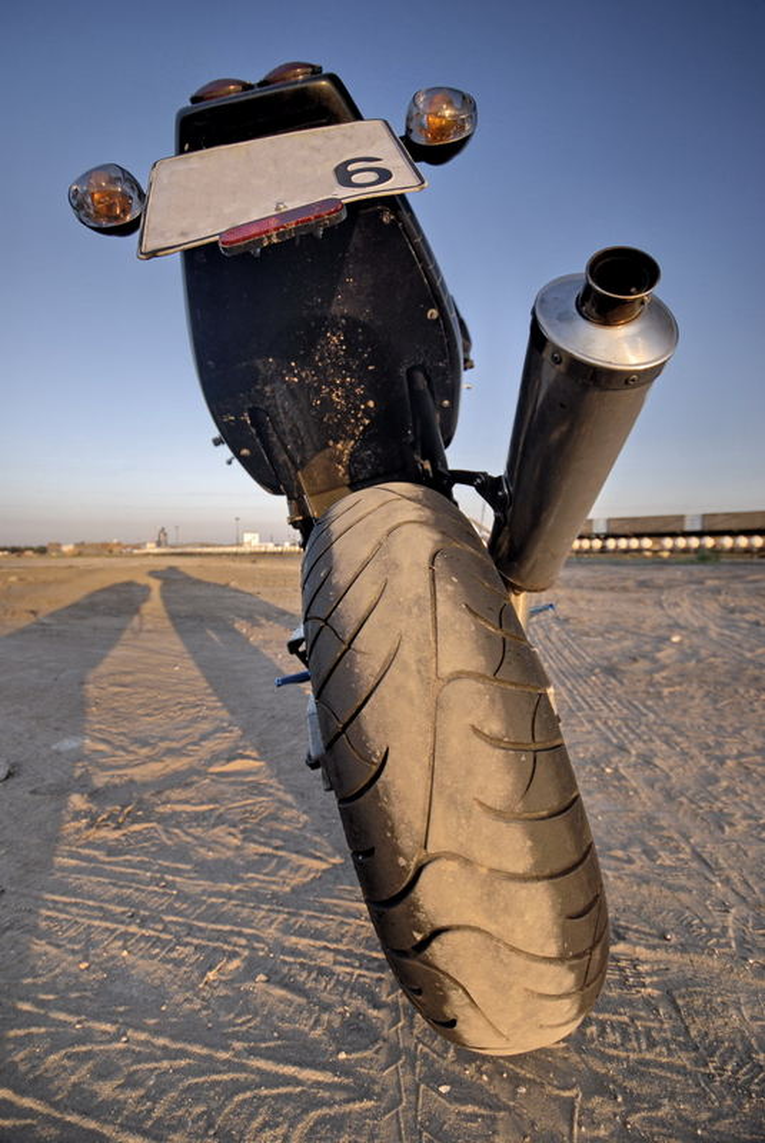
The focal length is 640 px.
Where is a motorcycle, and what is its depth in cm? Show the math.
Location: (392, 520)
Edge pixels: (292, 63), (542, 1042)
Apparent span = √((542 − 292)² + (1042 − 63)²) = 1010 px
Real span ≈ 88.8 cm
Depth = focal length × real span ÷ apparent span = 640 × 88.8 ÷ 1010 = 56.3 cm
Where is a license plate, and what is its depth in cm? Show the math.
Location: (270, 182)
Edge pixels: (145, 213), (402, 147)
Apparent span = √((402 − 145)² + (213 − 147)²) = 265 px
Real span ≈ 26.5 cm
Depth = focal length × real span ÷ apparent span = 640 × 26.5 ÷ 265 = 64.0 cm
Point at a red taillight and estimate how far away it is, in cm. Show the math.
Location: (282, 226)
Edge pixels: (219, 245), (345, 207)
Apparent span = √((345 − 219)² + (245 − 207)²) = 132 px
Real span ≈ 12.1 cm
Depth = focal length × real span ÷ apparent span = 640 × 12.1 ÷ 132 = 58.7 cm
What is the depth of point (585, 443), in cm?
56.5
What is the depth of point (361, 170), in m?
0.632
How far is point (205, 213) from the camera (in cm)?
63.0
